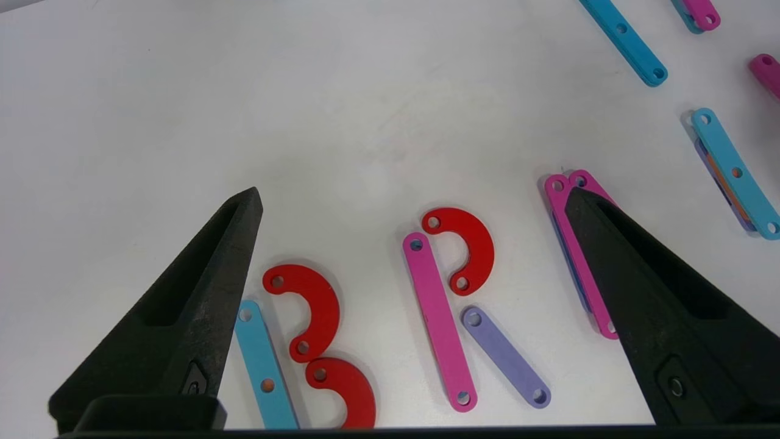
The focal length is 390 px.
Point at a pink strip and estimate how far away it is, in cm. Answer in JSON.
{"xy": [429, 288], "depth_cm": 28.7}
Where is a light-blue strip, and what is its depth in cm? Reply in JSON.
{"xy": [275, 404], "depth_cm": 26.5}
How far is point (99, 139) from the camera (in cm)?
30.7
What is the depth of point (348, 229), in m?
0.302
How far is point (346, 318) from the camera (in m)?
0.290
